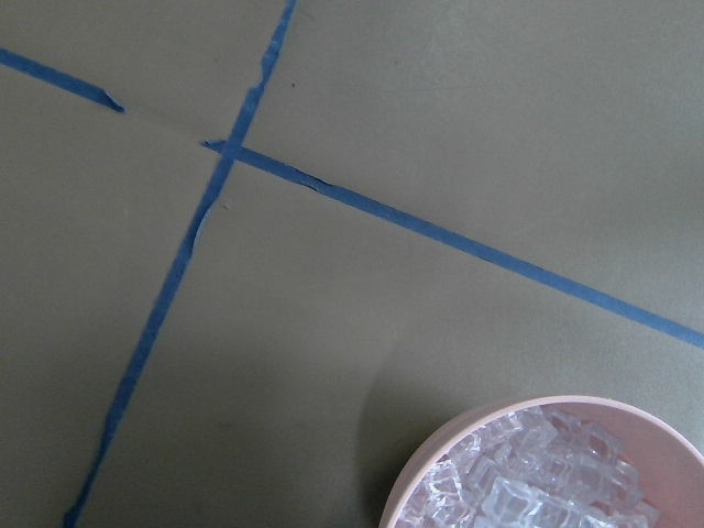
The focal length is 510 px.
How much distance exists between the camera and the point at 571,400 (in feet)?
0.852

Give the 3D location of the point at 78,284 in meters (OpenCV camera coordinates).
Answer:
(-0.179, 0.014, 0.331)

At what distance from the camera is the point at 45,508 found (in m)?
0.323

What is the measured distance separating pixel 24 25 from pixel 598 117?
0.401 meters

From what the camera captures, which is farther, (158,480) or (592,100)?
(592,100)

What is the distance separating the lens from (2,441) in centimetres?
32.3

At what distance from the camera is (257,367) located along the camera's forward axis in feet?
1.118

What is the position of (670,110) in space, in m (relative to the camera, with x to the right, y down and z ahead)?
(0.236, -0.113, 0.377)

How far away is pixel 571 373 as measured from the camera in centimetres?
36.2

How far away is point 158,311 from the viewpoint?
13.19 inches

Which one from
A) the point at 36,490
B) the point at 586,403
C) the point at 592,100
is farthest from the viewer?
the point at 592,100

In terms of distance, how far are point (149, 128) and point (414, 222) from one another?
0.621 feet

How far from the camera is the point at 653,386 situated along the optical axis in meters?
0.368

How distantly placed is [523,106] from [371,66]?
11.3 centimetres

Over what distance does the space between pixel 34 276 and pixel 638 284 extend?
1.364 ft

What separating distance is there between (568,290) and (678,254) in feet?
0.295

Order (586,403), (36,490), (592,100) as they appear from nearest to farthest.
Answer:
(586,403) → (36,490) → (592,100)

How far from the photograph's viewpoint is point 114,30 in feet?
1.110

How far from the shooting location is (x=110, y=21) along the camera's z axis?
1.110ft

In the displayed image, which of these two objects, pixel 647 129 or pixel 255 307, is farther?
pixel 647 129

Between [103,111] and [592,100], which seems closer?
[103,111]

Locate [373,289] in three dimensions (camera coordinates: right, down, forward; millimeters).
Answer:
(14, 19, 350)

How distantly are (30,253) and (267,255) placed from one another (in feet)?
0.498
